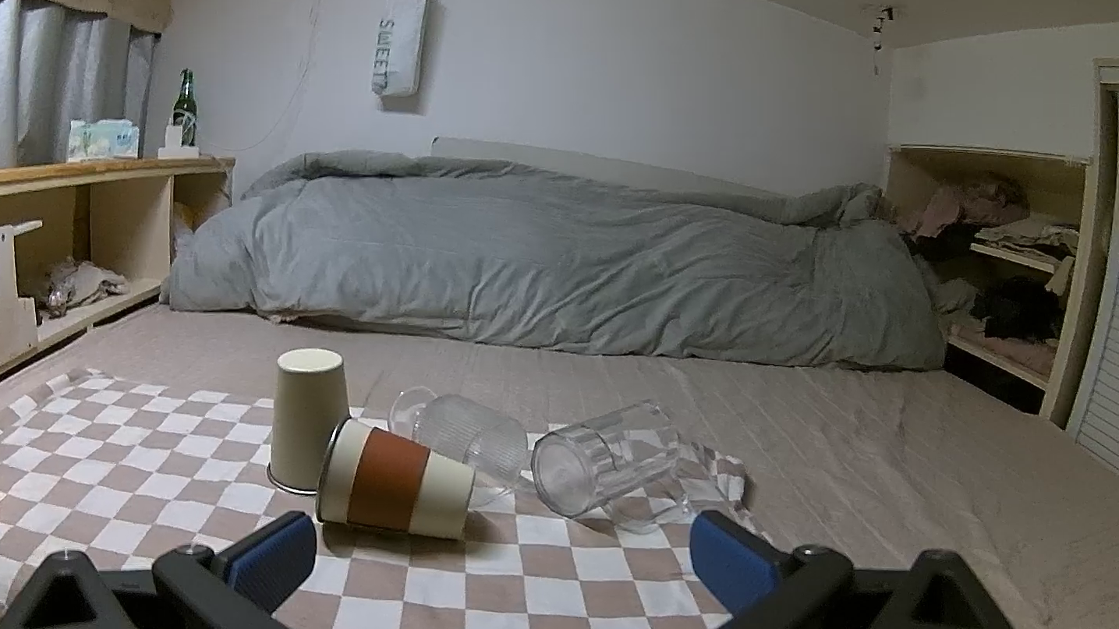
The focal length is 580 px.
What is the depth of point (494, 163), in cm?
141.3
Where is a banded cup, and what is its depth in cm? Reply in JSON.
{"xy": [398, 482], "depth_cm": 39.2}
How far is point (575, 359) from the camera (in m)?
1.13
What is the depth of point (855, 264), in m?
1.34
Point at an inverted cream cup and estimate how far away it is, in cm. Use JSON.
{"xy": [306, 424], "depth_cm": 44.6}
